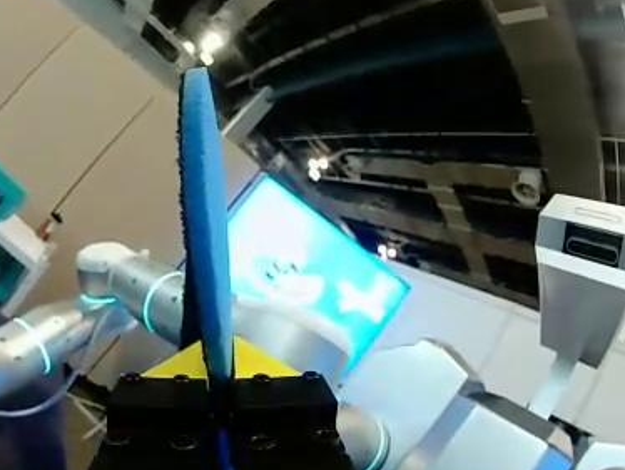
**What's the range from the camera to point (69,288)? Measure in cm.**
170 centimeters

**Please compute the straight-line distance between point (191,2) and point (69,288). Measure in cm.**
687 centimeters

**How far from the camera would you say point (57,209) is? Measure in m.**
1.63 meters

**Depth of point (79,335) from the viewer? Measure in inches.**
18 inches

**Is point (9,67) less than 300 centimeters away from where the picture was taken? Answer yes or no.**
Yes

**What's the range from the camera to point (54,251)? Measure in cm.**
163 centimeters

